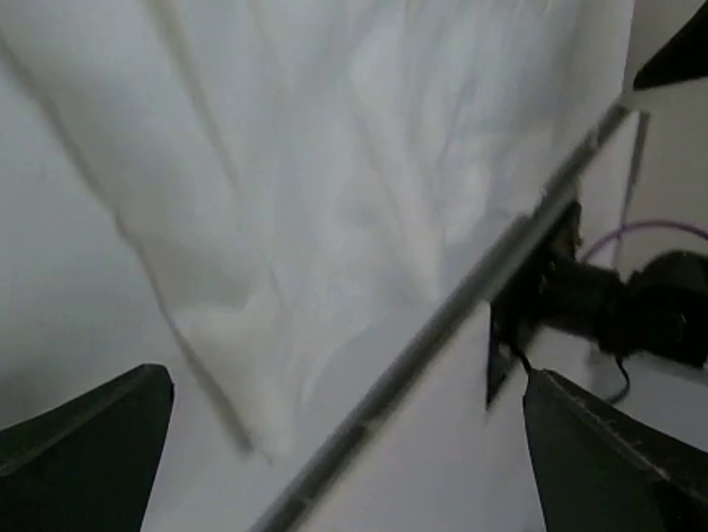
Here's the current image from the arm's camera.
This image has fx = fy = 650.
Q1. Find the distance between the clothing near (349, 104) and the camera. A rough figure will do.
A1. It's roughly 0.26 m from the lens.

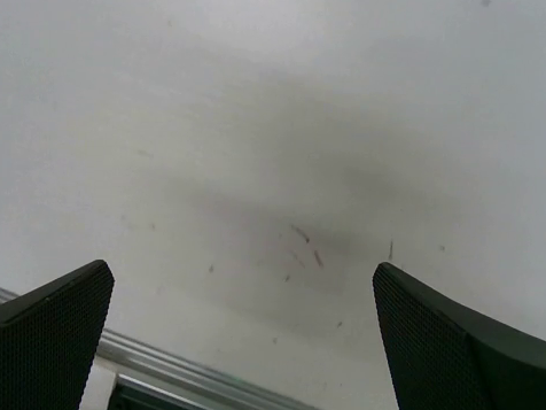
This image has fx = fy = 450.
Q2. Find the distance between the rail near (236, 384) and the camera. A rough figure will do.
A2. It's roughly 0.36 m from the lens.

